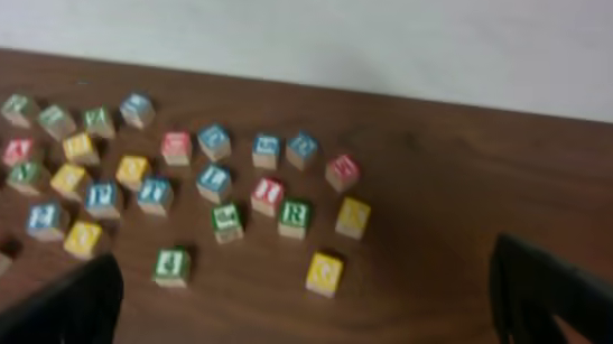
**Question:** Determine whether the red-edged block near (268, 194) is narrower than 20 millimeters. True or false?
**Answer:** False

**Question:** Determine whether the yellow-topped cube near (81, 154) is narrower than 50 millimeters. True or false?
**Answer:** True

**Question:** Determine whether the yellow cube near (327, 266) is narrower than 60 millimeters. True or false?
**Answer:** True

**Question:** how far apart the red-edged block near (268, 194) and the yellow cube near (327, 266)
Answer in a sentence.
**Answer:** The straight-line distance between the red-edged block near (268, 194) and the yellow cube near (327, 266) is 105 millimeters.

**Question:** Camera-to-yellow-topped cube near (81, 154) range? Answer in a sentence.
**Answer:** Measured from the camera, the yellow-topped cube near (81, 154) is 450 millimeters away.

